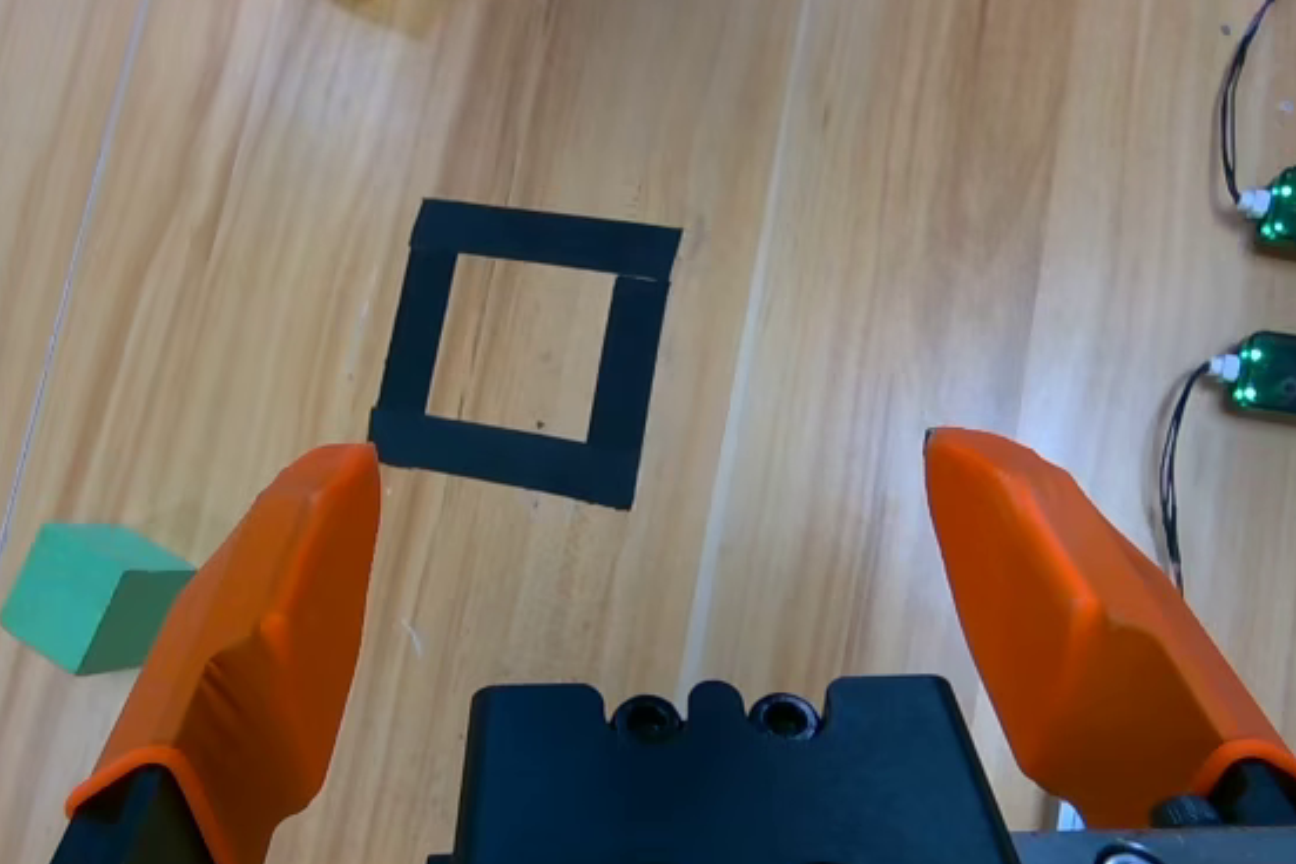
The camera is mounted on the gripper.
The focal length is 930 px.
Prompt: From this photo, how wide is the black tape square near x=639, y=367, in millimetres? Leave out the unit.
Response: 100

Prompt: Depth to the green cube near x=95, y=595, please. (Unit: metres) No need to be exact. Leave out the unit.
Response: 0.32

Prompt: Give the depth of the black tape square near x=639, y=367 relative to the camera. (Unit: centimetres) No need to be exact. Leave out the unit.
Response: 32

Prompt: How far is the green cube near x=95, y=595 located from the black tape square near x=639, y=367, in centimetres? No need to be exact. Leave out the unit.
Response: 20

